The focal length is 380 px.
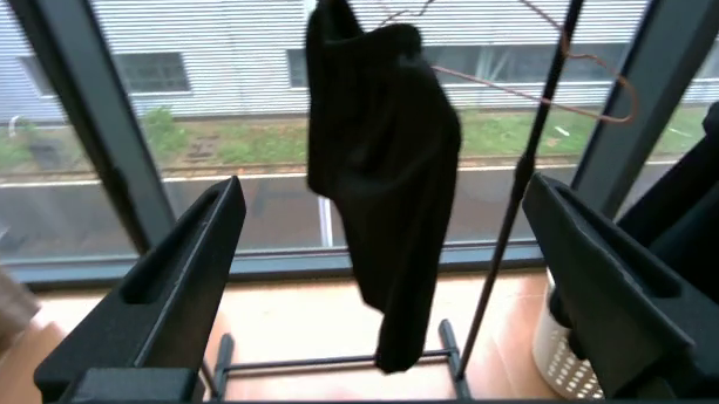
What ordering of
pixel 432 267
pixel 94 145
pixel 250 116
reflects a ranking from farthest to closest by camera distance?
1. pixel 250 116
2. pixel 94 145
3. pixel 432 267

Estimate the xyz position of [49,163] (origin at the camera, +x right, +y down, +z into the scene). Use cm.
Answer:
(-106.5, -13.3, 129.6)

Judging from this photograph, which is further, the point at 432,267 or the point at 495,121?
the point at 495,121

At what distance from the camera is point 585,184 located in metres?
1.408

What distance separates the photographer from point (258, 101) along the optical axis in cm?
126.2

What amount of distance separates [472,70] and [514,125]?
268mm

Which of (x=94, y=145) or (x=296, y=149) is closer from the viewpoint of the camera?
(x=94, y=145)

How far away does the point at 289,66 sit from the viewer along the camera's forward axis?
3.902 ft

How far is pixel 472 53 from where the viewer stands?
1.155 metres

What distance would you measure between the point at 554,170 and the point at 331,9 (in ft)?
3.729

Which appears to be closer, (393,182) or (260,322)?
(393,182)

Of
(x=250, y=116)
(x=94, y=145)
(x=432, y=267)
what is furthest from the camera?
(x=250, y=116)

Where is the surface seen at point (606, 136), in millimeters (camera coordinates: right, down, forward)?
(844, -224, 1287)

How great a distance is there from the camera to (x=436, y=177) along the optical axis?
493mm

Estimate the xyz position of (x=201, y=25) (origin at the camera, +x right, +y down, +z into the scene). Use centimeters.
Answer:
(-46.4, -52.0, 111.1)

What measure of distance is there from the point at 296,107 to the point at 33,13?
26.75 inches

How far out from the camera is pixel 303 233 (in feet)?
5.342

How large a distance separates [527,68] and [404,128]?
0.865 m

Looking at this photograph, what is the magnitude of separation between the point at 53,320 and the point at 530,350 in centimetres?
178.1

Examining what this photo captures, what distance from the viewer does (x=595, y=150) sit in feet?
4.409

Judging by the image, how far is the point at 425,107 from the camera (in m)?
0.483

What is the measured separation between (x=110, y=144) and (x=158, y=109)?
256 mm

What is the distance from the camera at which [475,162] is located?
1.414 metres
